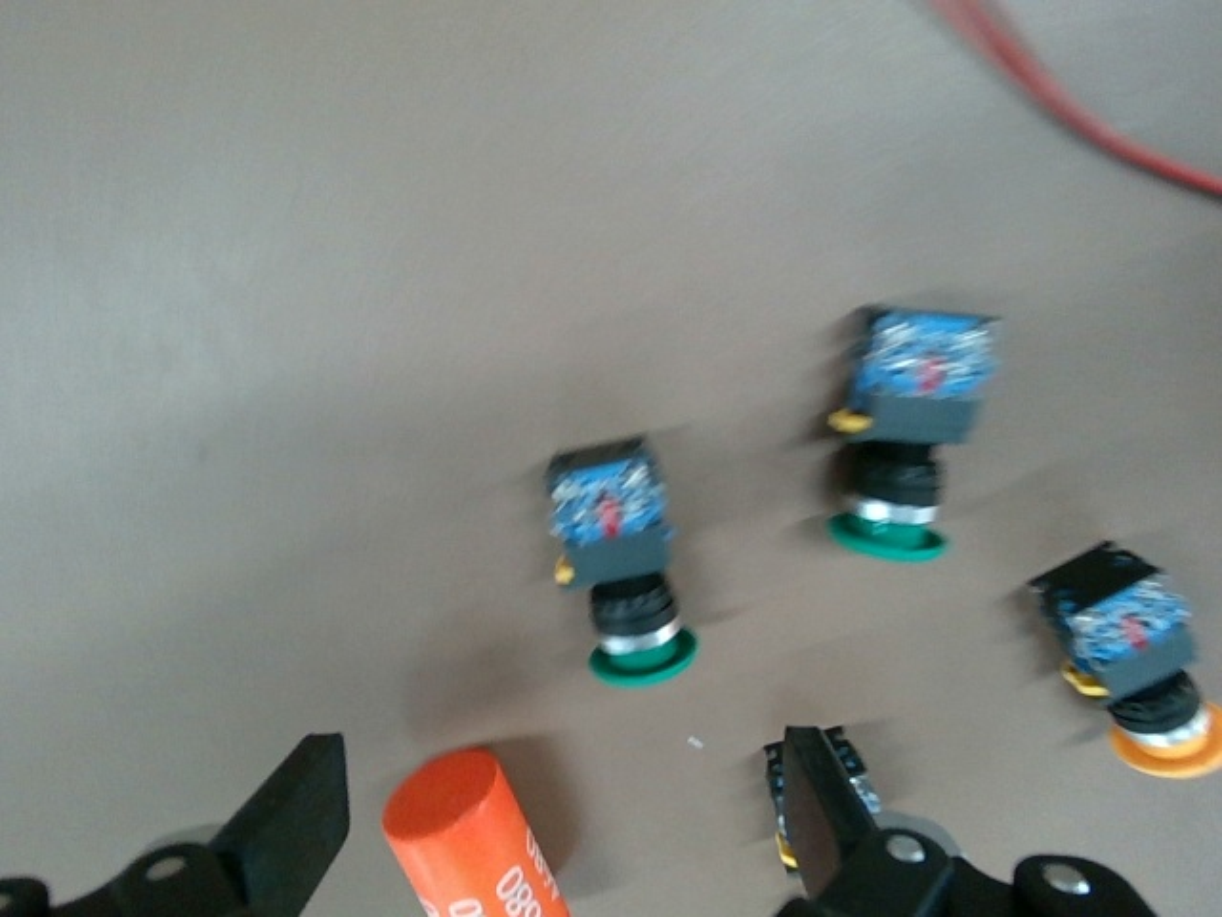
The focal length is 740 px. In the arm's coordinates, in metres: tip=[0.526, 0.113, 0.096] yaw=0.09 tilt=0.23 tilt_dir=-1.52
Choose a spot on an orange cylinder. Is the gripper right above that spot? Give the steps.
Orange cylinder: at (455, 830)
Going straight down, the gripper lands at: (586, 585)
Gap right in the image ~ -0.048 m
Gap up in the image ~ -0.087 m
Image right, in the arm's axes = (cos(yaw), sin(yaw)) = (cos(0.09), sin(0.09)) = (0.996, 0.090)
Image up, in the arm's axes = (-sin(yaw), cos(yaw)) = (-0.090, 0.996)
Move = gap right * image right + gap up * image up = -0.048 * (0.996, 0.090) + (-0.087) * (-0.090, 0.996) = (-0.040, -0.091) m
New position = tip + move = (0.526, 0.113) + (-0.040, -0.091) = (0.486, 0.022) m
Length of the move = sqrt((-0.040)**2 + (-0.091)**2) = 0.099 m
Lined up (within 0.02 m)? 0.099 >= 0.02, so no
